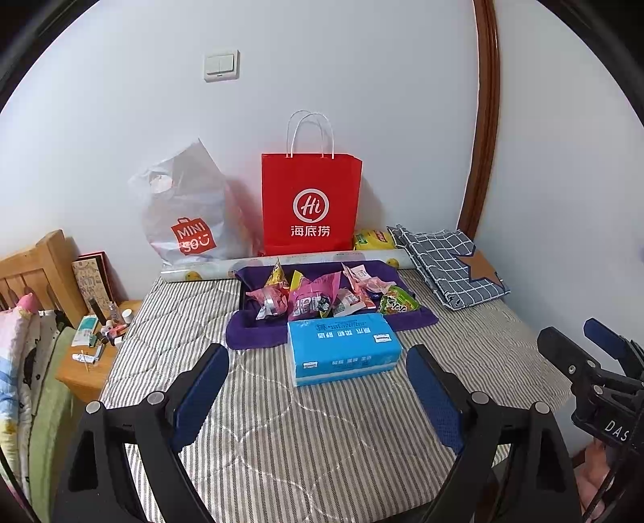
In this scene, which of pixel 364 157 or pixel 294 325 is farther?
pixel 364 157

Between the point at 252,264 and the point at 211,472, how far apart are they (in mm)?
429

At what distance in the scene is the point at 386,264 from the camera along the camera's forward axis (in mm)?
590

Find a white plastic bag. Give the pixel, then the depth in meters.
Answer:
(185,213), 0.465 meters

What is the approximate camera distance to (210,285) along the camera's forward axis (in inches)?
20.94

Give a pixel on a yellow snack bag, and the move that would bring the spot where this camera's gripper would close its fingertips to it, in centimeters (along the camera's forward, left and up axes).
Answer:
(372, 239), offset (54.8, -15.7, 14.6)

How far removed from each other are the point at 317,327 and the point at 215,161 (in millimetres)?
494

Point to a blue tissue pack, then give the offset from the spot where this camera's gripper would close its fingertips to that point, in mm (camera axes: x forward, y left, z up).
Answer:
[342,348], offset (192, -35, -58)

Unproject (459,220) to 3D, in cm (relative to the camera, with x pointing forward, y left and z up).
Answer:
(77.4, -51.8, 21.3)

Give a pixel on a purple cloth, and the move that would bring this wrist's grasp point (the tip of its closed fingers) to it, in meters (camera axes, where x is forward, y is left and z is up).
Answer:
[250,334], offset (0.241, 0.104, -0.051)

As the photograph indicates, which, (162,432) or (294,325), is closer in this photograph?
(162,432)

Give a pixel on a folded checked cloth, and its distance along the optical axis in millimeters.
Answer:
[447, 266], 600 millimeters

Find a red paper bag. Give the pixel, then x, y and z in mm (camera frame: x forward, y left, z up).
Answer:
[312,205], at (563, 10, 172)

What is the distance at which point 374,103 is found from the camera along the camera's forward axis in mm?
523

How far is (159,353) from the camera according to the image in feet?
1.152

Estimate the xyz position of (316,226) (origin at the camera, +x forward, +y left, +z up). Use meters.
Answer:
(0.591, 0.001, 0.129)

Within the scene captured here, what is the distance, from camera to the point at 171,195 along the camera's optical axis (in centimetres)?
41.4

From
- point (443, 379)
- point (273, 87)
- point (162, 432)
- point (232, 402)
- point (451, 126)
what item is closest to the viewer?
point (162, 432)

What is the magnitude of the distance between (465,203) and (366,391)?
744 mm

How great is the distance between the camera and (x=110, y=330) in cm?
56.1

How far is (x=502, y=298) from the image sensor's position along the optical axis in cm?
62.8

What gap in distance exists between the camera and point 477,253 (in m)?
0.635

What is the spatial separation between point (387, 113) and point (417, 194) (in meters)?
0.273
